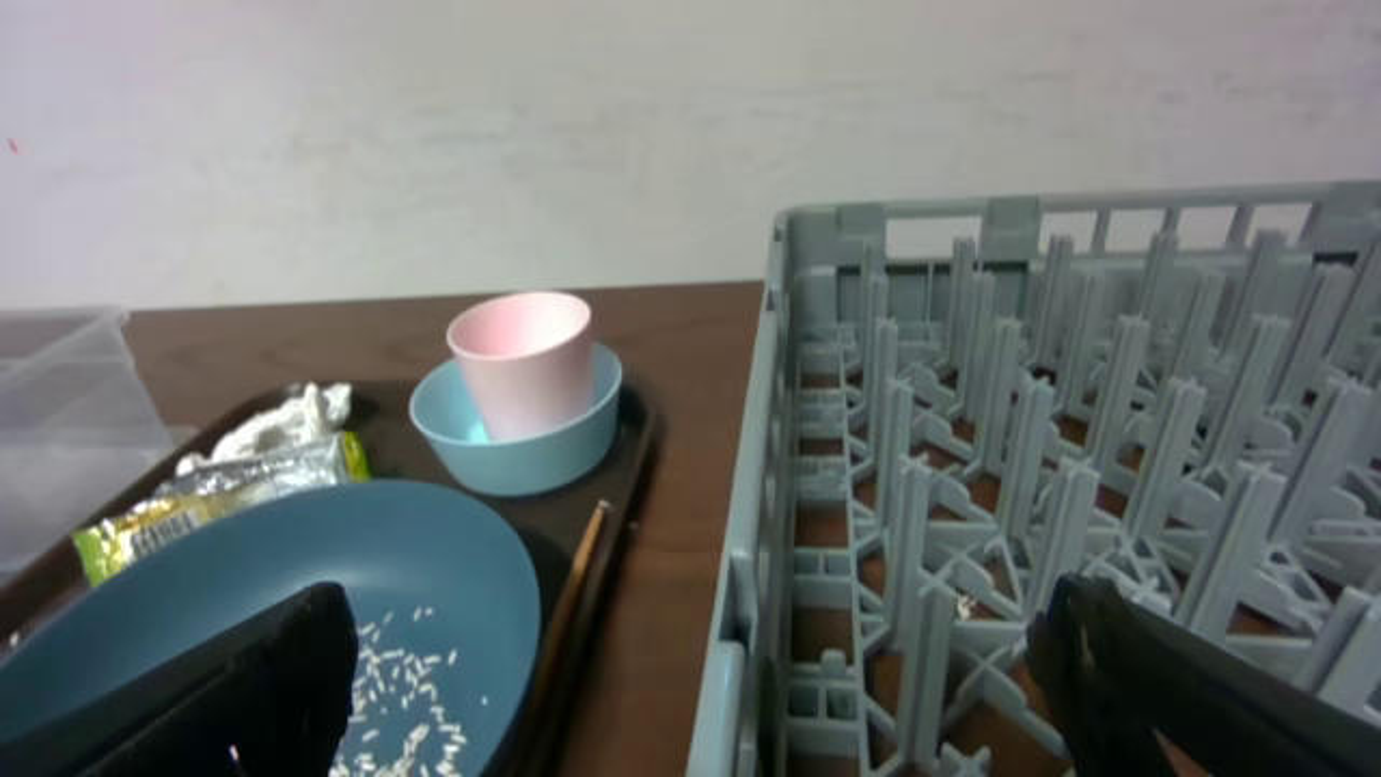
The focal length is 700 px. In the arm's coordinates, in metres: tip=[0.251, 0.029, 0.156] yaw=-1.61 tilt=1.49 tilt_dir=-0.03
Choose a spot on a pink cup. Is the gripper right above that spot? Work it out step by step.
Pink cup: at (510, 370)
Spot straight below the gripper: below the picture
Gap right in the picture ≈ -0.096 m
Gap up in the picture ≈ 0.235 m
Picture right, in the arm's axes = (cos(yaw), sin(yaw)) = (cos(-1.61), sin(-1.61)) = (-0.039, -0.999)
Picture up, in the arm's axes = (-sin(yaw), cos(yaw)) = (0.999, -0.039)
Move = gap right × picture right + gap up × picture up = -0.096 × (-0.039, -0.999) + 0.235 × (0.999, -0.039) = (0.239, 0.087) m
Goal = tip + move = (0.251, 0.029) + (0.239, 0.087) = (0.490, 0.116) m
Length of the move = √(0.239² + 0.087²) = 0.254 m
Lined up (within 0.02 m)? 0.254 ≥ 0.02, so no
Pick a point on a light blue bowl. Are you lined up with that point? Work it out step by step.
Light blue bowl: at (514, 467)
Spot straight below the gripper: below the picture
Gap right in the picture ≈ -0.106 m
Gap up in the picture ≈ 0.228 m
Picture right, in the arm's axes = (cos(yaw), sin(yaw)) = (cos(-1.61), sin(-1.61)) = (-0.039, -0.999)
Picture up, in the arm's axes = (-sin(yaw), cos(yaw)) = (0.999, -0.039)
Move = gap right × picture right + gap up × picture up = -0.106 × (-0.039, -0.999) + 0.228 × (0.999, -0.039) = (0.232, 0.097) m
Goal = tip + move = (0.251, 0.029) + (0.232, 0.097) = (0.483, 0.126) m
Length of the move = √(0.232² + 0.097²) = 0.251 m
Lined up (within 0.02 m)? 0.251 ≥ 0.02, so no
